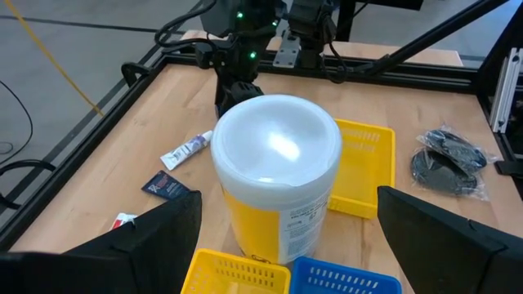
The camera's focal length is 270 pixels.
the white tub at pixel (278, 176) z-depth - 18.7 centimetres.
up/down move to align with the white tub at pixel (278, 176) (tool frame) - 2.6 centimetres down.
